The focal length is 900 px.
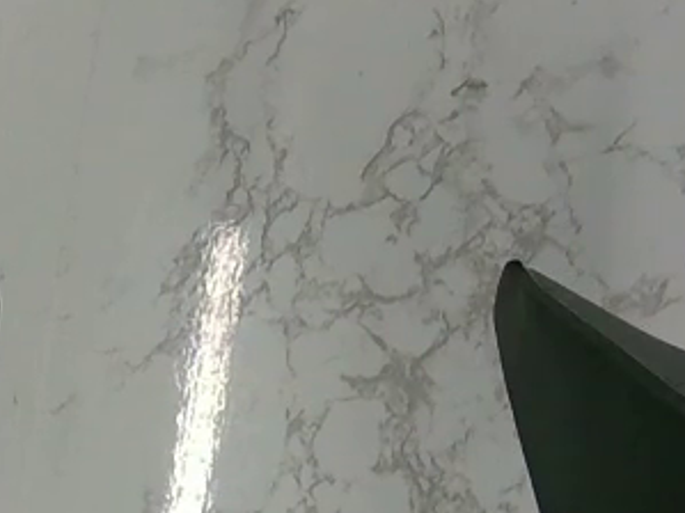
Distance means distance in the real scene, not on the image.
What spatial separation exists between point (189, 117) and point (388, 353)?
4.88 inches

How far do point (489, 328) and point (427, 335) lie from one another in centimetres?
2.3

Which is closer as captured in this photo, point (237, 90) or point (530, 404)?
point (530, 404)

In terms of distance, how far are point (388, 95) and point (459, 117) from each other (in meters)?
0.029

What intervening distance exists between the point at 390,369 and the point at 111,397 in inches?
4.53

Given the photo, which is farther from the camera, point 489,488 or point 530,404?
point 489,488

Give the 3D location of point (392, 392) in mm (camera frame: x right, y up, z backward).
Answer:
(18, -50, -343)

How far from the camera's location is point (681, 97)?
0.326 m

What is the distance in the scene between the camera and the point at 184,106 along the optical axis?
1.194 feet

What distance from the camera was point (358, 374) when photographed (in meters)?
0.346

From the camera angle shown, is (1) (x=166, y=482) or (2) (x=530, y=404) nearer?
(2) (x=530, y=404)

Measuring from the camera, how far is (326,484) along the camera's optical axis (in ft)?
1.137

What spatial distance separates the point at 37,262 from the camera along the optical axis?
375 millimetres

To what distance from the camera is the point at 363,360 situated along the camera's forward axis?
1.133ft

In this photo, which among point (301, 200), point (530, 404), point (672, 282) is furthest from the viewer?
point (301, 200)

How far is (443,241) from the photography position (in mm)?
341

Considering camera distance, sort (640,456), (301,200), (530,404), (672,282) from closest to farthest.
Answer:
(640,456) < (530,404) < (672,282) < (301,200)

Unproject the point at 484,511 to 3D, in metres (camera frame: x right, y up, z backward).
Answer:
(0.049, -0.090, -0.335)

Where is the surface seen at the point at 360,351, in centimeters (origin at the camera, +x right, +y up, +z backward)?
(0.6, -3.5, -34.6)

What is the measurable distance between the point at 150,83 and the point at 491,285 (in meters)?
0.161

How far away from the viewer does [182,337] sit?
0.360 metres

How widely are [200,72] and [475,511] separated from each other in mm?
199

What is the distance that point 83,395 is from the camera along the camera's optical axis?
0.368 metres
